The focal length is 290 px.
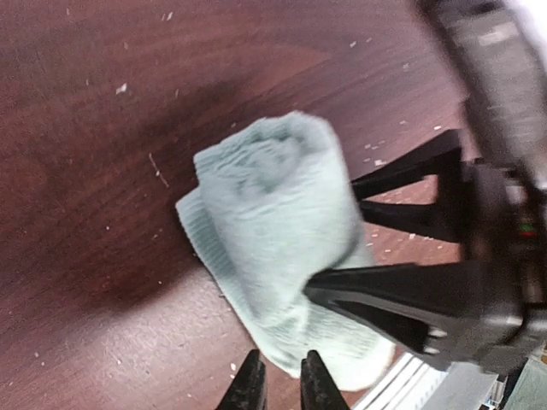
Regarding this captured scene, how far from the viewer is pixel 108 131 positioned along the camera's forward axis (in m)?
0.113

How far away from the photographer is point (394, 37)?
8.27 inches

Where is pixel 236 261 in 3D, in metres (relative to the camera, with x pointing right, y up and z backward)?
(-0.018, -0.019, -0.113)

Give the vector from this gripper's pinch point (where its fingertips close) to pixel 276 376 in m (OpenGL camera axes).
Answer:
(-0.004, -0.054, -0.077)

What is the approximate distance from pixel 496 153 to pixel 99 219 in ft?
0.499

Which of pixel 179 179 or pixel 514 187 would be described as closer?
pixel 514 187

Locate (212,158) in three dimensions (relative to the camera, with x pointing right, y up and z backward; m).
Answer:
(-0.032, 0.026, -0.130)

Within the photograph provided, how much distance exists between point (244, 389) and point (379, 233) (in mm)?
168

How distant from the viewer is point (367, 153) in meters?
0.195

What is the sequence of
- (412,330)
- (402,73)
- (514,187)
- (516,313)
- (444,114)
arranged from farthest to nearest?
(444,114), (402,73), (412,330), (514,187), (516,313)

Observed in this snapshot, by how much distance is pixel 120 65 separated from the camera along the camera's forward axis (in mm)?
111

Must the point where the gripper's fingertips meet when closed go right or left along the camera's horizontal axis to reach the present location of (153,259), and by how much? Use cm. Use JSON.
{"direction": "left", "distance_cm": 6.2}

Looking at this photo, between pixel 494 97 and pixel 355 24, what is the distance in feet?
0.594

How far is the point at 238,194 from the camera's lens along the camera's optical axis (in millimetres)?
107

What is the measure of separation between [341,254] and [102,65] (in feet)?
0.464

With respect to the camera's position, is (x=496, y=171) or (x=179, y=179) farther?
(x=179, y=179)

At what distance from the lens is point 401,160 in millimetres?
135

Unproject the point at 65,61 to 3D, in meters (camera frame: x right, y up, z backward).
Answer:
(-0.102, 0.072, -0.096)

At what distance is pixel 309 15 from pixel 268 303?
0.180 m

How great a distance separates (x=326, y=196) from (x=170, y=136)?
0.260 feet

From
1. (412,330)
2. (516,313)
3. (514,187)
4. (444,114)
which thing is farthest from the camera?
(444,114)

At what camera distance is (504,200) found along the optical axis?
8.7 cm

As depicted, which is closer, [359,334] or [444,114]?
[359,334]

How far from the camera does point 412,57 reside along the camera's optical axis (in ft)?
0.735

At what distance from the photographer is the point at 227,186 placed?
0.363 ft

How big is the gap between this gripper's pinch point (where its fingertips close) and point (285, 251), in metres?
0.042

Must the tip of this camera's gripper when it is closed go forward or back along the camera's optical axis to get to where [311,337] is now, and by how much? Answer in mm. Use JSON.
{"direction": "forward", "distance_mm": 31}
